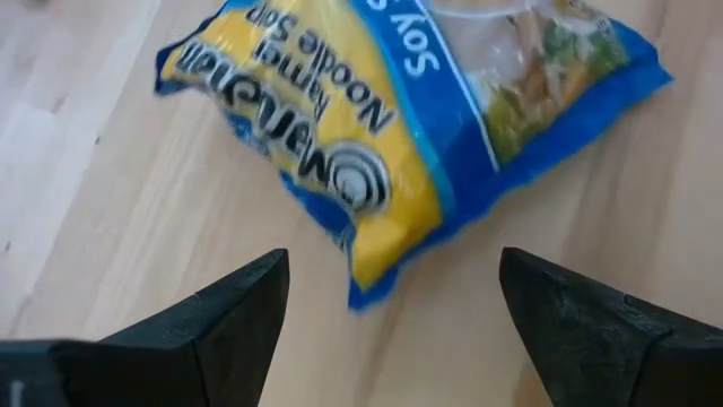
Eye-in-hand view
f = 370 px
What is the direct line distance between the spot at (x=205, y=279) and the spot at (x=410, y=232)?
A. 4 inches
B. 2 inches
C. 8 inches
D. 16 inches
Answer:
A. 4 inches
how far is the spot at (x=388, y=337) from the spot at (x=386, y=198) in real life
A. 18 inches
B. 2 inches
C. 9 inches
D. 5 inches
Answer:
B. 2 inches
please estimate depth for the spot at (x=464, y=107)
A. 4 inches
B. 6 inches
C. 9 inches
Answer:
A. 4 inches
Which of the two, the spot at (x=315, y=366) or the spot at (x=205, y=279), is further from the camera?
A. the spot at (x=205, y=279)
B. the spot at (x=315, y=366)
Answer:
A. the spot at (x=205, y=279)
